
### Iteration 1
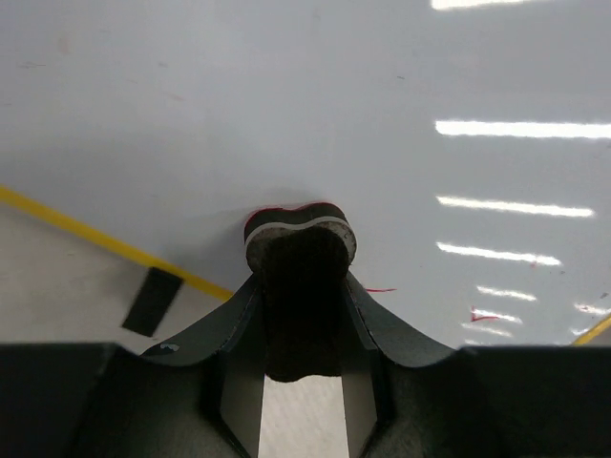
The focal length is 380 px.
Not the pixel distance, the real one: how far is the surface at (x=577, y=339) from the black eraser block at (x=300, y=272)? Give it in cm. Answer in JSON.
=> {"value_cm": 15.9}
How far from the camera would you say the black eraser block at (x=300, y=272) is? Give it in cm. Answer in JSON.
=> {"value_cm": 13.1}
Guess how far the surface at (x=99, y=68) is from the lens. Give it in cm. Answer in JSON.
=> {"value_cm": 10.8}

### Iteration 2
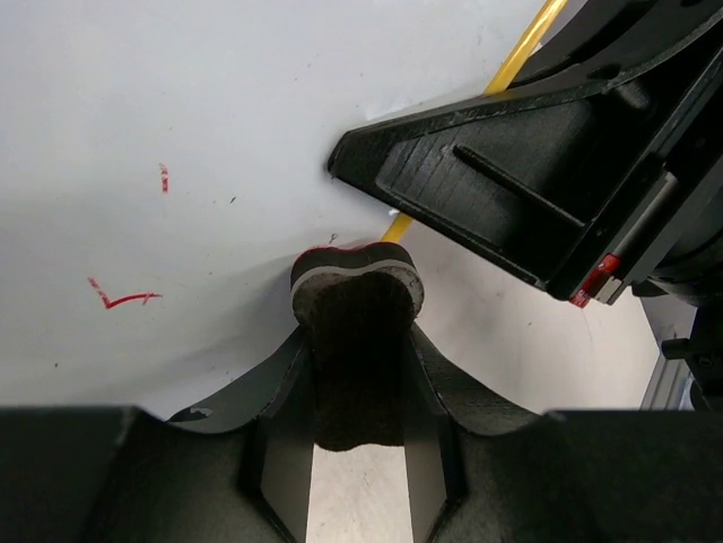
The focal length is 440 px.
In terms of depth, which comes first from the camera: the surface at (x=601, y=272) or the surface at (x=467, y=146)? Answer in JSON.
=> {"value": "surface at (x=467, y=146)"}

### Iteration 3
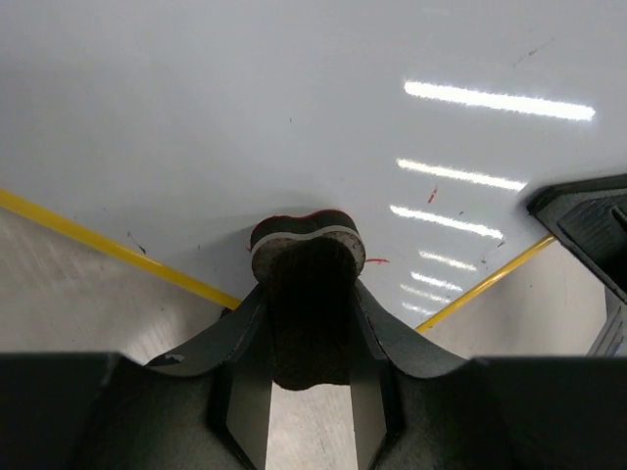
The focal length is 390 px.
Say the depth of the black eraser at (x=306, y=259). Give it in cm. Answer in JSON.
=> {"value_cm": 12.8}
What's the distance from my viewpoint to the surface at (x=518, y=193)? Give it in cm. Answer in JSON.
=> {"value_cm": 14.9}
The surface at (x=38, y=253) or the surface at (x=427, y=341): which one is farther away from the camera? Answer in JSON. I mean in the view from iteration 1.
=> {"value": "surface at (x=38, y=253)"}

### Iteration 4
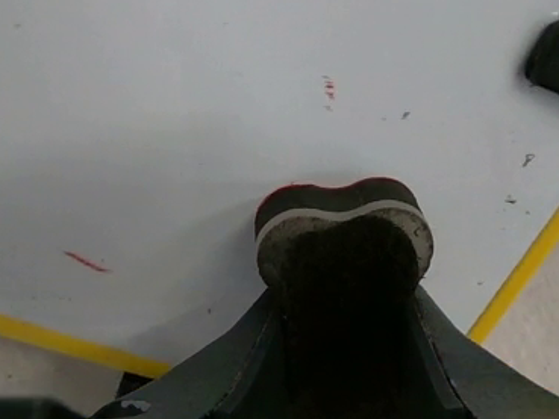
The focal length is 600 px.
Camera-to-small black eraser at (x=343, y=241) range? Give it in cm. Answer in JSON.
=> {"value_cm": 12.2}
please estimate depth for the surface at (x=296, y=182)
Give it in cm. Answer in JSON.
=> {"value_cm": 13.1}
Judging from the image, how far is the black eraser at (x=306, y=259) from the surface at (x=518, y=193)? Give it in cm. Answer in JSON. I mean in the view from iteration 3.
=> {"value_cm": 8.9}
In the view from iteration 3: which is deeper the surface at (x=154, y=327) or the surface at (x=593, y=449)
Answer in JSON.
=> {"value": "surface at (x=154, y=327)"}
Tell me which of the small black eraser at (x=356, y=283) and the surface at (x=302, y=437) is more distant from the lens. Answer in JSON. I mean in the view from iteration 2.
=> {"value": "small black eraser at (x=356, y=283)"}
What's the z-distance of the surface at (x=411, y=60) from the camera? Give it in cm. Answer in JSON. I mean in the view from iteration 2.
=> {"value_cm": 11.0}
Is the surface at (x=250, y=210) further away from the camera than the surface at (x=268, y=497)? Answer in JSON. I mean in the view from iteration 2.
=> {"value": true}
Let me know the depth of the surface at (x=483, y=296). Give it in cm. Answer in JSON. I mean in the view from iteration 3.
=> {"value_cm": 33.0}
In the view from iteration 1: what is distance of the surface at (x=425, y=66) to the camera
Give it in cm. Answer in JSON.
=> {"value_cm": 11.9}
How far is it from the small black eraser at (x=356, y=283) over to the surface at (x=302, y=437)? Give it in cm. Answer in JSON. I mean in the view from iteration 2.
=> {"value_cm": 4.4}
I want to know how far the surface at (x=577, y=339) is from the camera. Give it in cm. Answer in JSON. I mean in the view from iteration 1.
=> {"value_cm": 19.1}
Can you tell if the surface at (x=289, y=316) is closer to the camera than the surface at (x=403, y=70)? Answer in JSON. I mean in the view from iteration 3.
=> {"value": false}
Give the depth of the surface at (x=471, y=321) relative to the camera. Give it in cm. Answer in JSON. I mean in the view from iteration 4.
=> {"value_cm": 14.9}
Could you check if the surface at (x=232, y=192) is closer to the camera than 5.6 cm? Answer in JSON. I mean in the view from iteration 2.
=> {"value": false}
